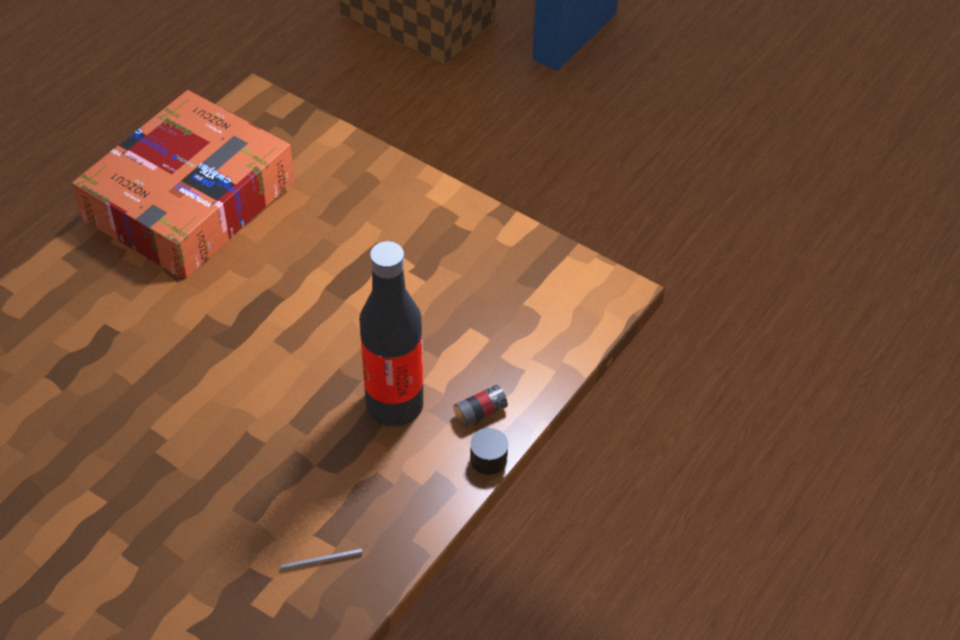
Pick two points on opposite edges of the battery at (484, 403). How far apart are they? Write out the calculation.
Real size ~ 5.4 cm
Edges: (456, 417), (504, 394)
Size in pixels = sqrt((504 - 456)**2 + (417 - 394)**2) = 53 px
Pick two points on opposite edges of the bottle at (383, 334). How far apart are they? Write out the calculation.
Real size ~ 5.8 cm
Edges: (360, 335), (421, 333)
Size in pixels = sqrt((421 - 360)**2 + (335 - 333)**2) = 61 px
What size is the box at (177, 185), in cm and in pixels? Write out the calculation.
Real size ~ 20.1 cm
Edges: (117, 240), (248, 123)
Size in pixels = sqrt((248 - 117)**2 + (240 - 123)**2) = 176 px
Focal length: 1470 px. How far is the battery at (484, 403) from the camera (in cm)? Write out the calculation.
Distance from the camera = focal length * real size / size in pixels = 1470 * 5.4 / 53 = 149.8 cm
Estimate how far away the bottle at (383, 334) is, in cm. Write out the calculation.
Distance from the camera = focal length * real size / size in pixels = 1470 * 5.8 / 61 = 139.8 cm
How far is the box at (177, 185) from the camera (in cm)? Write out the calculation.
Distance from the camera = focal length * real size / size in pixels = 1470 * 20.1 / 176 = 167.9 cm
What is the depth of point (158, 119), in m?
1.694
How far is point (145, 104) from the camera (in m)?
3.095
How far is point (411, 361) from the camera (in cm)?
142.7
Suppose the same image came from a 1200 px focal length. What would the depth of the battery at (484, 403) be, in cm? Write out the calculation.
Distance from the camera = focal length * real size / size in pixels = 1200 * 5.4 / 53 = 122.3 cm
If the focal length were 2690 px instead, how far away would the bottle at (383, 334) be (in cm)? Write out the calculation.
Distance from the camera = focal length * real size / size in pixels = 2690 * 5.8 / 61 = 255.8 cm
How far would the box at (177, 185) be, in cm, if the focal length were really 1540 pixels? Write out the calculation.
Distance from the camera = focal length * real size / size in pixels = 1540 * 20.1 / 176 = 175.9 cm
